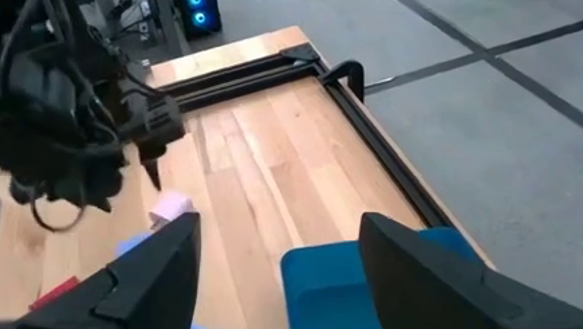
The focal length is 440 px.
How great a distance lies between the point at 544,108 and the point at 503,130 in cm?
24.6

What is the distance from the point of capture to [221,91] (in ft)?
2.499

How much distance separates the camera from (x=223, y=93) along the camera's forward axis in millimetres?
760

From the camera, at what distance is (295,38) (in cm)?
88.0

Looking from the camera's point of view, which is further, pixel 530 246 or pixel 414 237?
pixel 530 246

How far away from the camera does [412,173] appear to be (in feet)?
1.952

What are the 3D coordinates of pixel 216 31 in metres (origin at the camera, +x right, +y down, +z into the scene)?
(-0.470, -0.825, 2.658)

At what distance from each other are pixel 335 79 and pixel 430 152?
3.902 feet

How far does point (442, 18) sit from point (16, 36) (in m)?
2.629

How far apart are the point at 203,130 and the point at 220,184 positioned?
0.431 feet

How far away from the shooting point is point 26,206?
0.620m

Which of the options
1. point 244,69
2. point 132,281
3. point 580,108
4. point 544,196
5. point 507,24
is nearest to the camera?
point 132,281

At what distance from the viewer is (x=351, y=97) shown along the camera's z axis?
28.28 inches

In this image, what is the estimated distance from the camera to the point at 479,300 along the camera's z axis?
0.219 ft

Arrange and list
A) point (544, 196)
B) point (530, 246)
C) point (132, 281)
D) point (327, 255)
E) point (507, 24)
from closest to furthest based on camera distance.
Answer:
point (132, 281)
point (327, 255)
point (530, 246)
point (544, 196)
point (507, 24)

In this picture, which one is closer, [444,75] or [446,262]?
[446,262]

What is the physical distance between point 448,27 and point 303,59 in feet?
6.512

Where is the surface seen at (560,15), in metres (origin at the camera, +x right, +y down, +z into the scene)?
(1.443, -0.804, 2.482)

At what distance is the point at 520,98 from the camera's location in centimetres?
202.5

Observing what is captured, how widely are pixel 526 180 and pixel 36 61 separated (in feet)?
5.735

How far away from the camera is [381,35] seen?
249.5 centimetres

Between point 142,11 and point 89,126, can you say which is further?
point 142,11

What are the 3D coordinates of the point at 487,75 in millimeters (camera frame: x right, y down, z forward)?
(919, -421, 2155)
